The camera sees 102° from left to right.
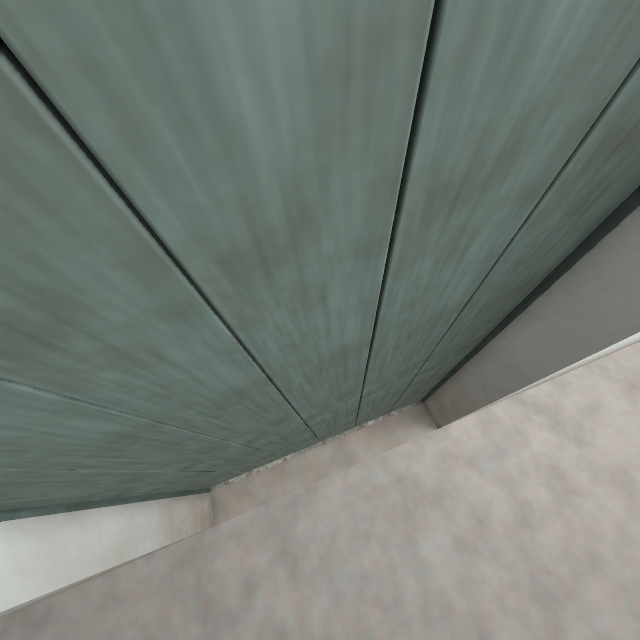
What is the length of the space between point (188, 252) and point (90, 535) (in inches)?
25.05

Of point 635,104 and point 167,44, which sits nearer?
point 167,44

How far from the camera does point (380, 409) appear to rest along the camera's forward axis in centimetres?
82.8

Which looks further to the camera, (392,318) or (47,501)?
(47,501)

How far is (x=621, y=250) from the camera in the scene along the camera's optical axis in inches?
11.30

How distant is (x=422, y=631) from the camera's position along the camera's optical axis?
699 mm

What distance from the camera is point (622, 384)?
3.187 ft

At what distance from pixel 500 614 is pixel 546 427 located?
0.569 m

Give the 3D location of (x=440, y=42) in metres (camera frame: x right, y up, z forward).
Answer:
(0.048, 0.112, 0.104)

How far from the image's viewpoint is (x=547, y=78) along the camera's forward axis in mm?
132

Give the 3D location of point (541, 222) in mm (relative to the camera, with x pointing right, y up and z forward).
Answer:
(210, 92, 244)

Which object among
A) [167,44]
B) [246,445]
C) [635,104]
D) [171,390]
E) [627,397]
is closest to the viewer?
[167,44]

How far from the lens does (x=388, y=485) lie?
0.873 metres

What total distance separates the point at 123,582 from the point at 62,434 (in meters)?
0.972

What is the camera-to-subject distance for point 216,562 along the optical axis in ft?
2.655

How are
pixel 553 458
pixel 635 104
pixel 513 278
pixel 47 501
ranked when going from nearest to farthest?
pixel 635 104
pixel 513 278
pixel 47 501
pixel 553 458

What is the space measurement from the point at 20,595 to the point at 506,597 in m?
1.074

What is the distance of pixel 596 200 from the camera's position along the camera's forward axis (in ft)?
0.810

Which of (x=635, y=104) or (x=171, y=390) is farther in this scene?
(x=171, y=390)

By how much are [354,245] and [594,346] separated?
394mm

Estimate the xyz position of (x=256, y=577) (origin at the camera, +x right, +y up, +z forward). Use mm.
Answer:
(-193, -783, 783)

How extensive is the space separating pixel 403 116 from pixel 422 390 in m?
0.816

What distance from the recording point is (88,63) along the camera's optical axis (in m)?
0.077
